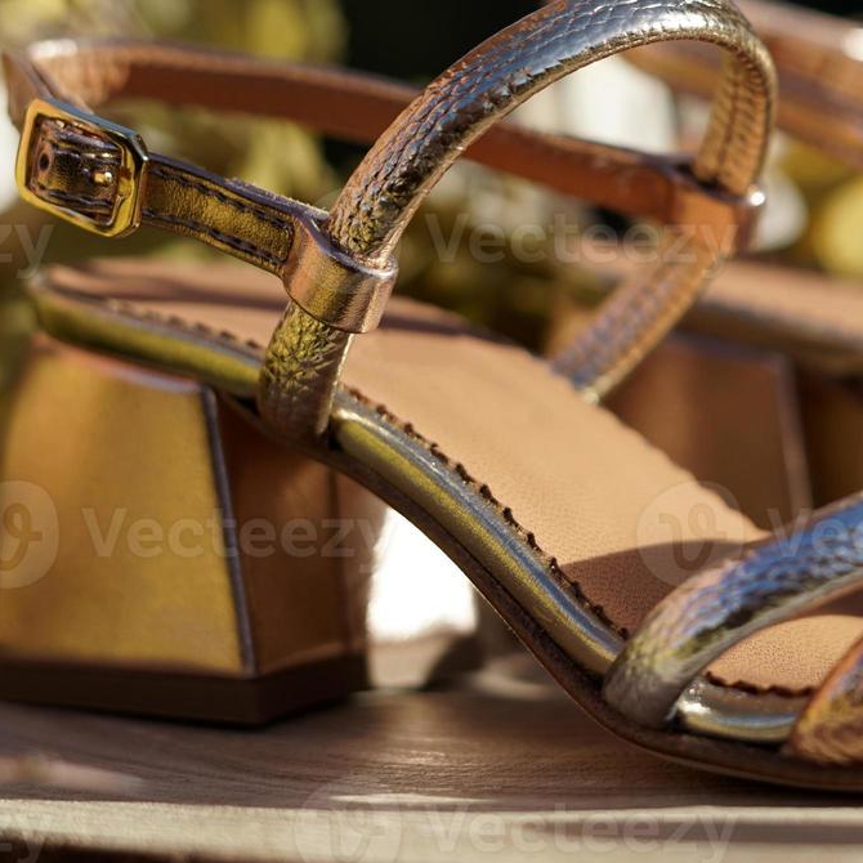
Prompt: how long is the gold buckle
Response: That's around 22 millimeters.

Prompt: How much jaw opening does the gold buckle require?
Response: Just about 16 millimeters.

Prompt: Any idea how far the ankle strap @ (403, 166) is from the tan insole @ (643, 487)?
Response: approx 82 millimeters

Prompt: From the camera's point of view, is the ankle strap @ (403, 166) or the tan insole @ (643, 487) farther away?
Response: The tan insole lies farther out.

